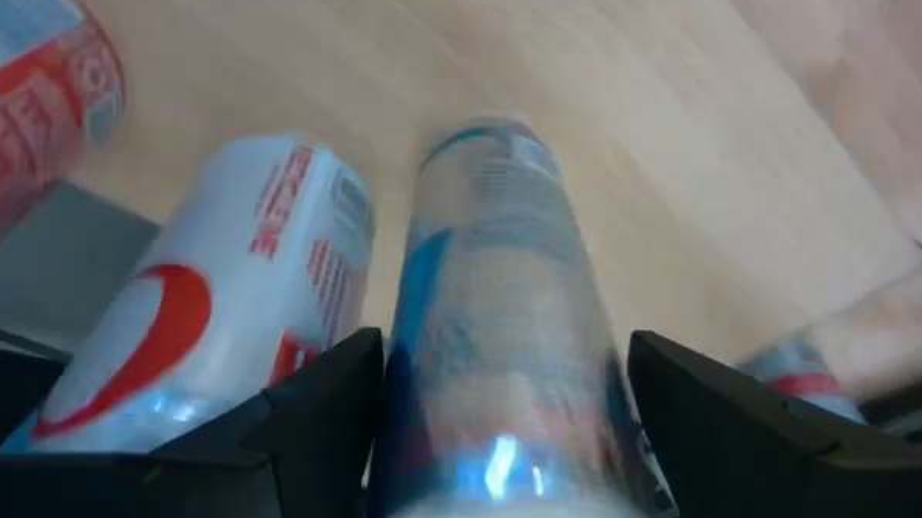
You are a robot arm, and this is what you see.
Q1. State the lateral offset of the canned beverage at (44, 79) with respect to the gripper tips.
A1. Left by 11.4 cm.

Q2. On which side, left or right, of the fingers is the Diet Coke can at (238, 302)?
A2. Left.

Q3. Work out whether, in its camera frame, the gripper shifts up or down to point straight at the canned beverage at (44, 79).
A3. Up.

